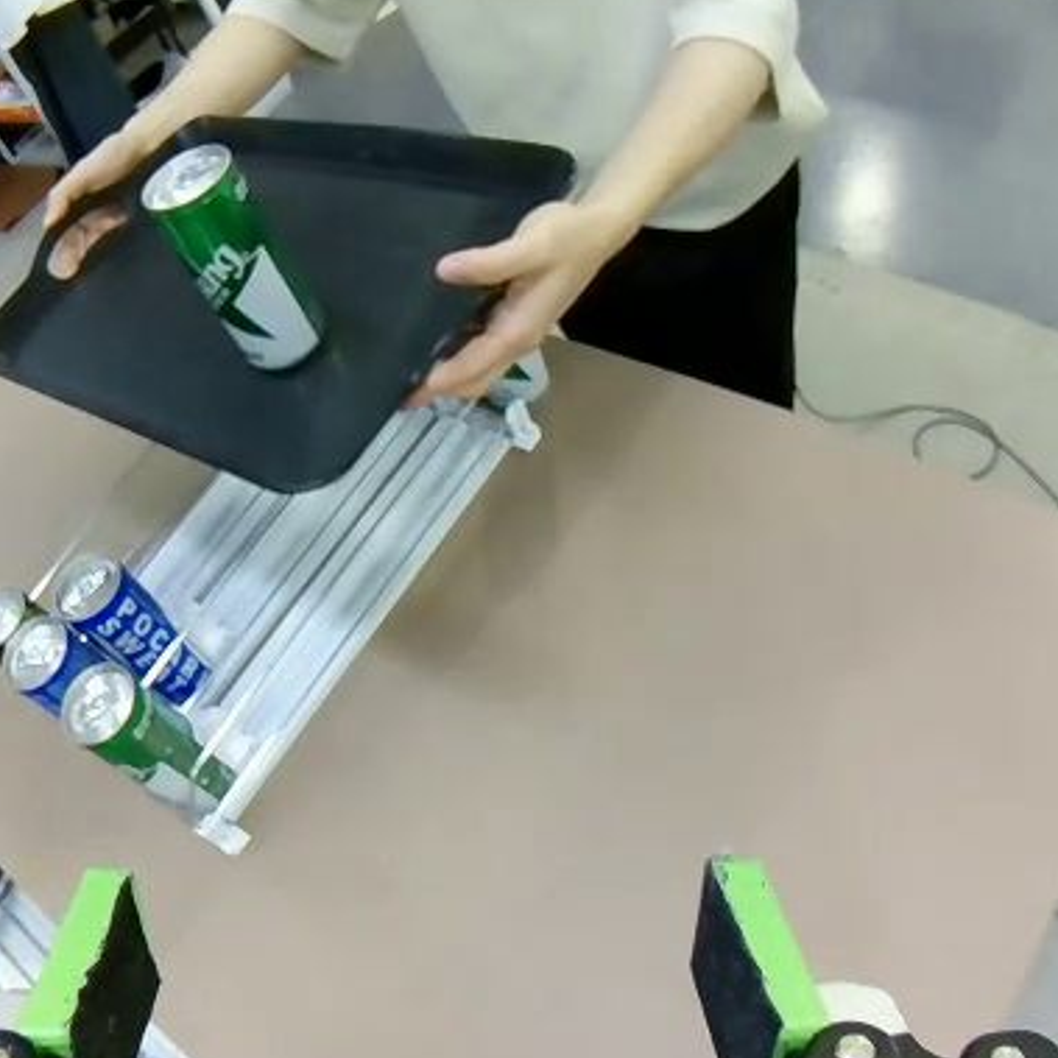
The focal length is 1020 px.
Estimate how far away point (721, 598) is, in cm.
64.1
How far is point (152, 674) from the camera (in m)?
0.659
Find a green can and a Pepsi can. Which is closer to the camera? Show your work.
Green can: at (199, 194), depth ≈ 50.7 cm
Pepsi can: at (104, 604), depth ≈ 60.9 cm
Comparison: 50.7 < 60.9
Closer: green can
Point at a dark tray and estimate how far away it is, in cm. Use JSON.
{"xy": [367, 205], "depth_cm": 67.7}
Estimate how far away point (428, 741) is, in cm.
65.3
